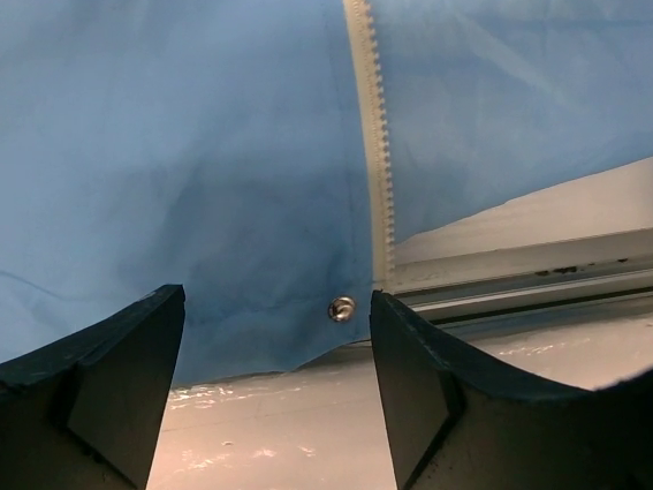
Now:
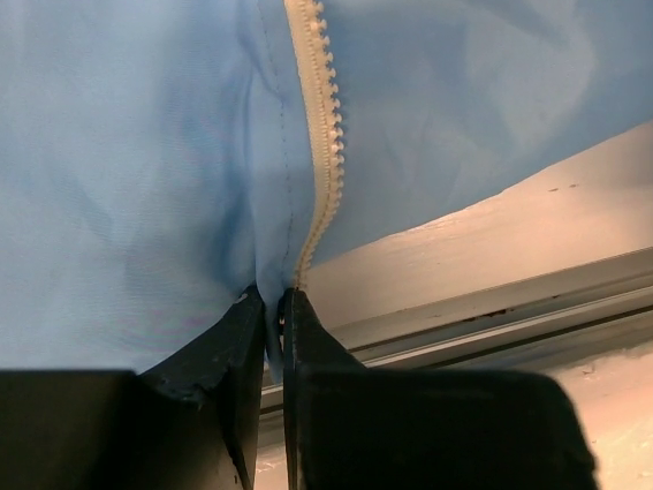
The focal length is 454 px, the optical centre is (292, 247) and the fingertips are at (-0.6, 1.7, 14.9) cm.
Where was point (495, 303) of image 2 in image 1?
[568, 260]
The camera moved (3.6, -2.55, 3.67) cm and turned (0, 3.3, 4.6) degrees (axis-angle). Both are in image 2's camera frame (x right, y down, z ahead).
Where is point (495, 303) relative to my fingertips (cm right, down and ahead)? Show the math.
In image 1: (568, 260)
Lens distortion: small
With the camera's turn undone = (568, 260) rotated by (0, -3.3, -4.6) degrees = (534, 239)
Parallax in y = 239 − 303 = -64 px
Pixels from centre = 239 − 247 = -8 px
Depth = (focal length × move down − pixels from centre × move ahead) / parallax = (454 × (-2.55) − (-8) × 3.67) / (-64) = (-1157.7 − (-29.36)) / (-64) = -1128.34 / (-64) = 17.6 cm
Right of the camera = (x − centre x) × depth / focal length = (495 − 292) × 17.6 / 454 = 7.9 cm
Down from the camera = (y − centre y) × depth / focal length = (303 − 247) × 17.6 / 454 = 2.2 cm
Offset = (right, down, depth) − fingertips = (7.9, 2.2, 17.6) − (-0.6, 1.7, 14.9) = (8.5, 0.5, 2.7) cm
Between the fingers? no
